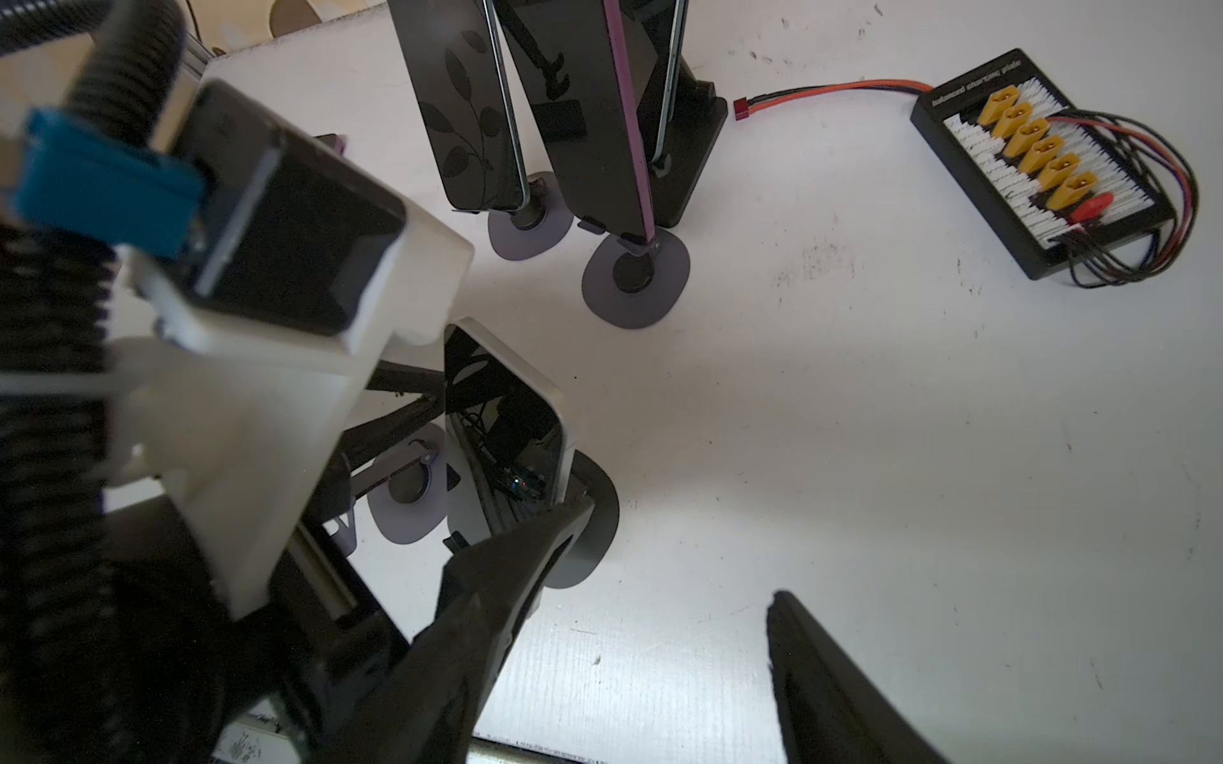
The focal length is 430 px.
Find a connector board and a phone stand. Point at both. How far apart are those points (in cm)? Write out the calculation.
Connector board: pixel (1034, 168), depth ≈ 25.9 cm
Phone stand: pixel (529, 232), depth ≈ 38.0 cm
Gap across the image ≈ 33.2 cm
Depth gap = 38.0 - 25.9 = 12.1 cm
Distance = √(gap across the image² + depth gap²) = √(33.2² + 12.1²) = 35.3 cm
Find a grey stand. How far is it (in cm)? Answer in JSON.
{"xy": [630, 284], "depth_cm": 32.9}
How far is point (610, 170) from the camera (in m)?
0.233
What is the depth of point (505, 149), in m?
0.295
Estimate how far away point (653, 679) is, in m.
0.254
